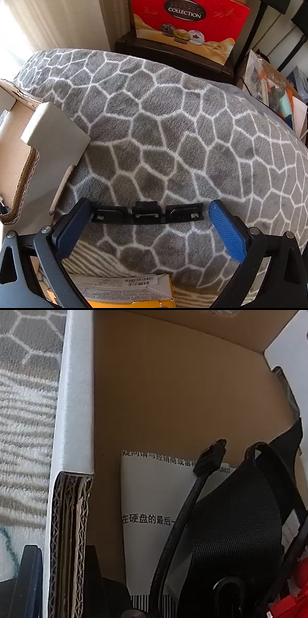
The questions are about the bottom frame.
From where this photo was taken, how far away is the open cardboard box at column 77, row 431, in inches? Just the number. 3.5
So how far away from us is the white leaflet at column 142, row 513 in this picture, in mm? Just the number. 146
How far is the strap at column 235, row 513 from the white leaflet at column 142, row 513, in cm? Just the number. 4.2
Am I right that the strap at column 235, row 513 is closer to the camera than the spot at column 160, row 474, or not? Yes.
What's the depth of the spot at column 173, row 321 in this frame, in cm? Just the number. 23.6
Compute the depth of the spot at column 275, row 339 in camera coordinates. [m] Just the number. 0.260
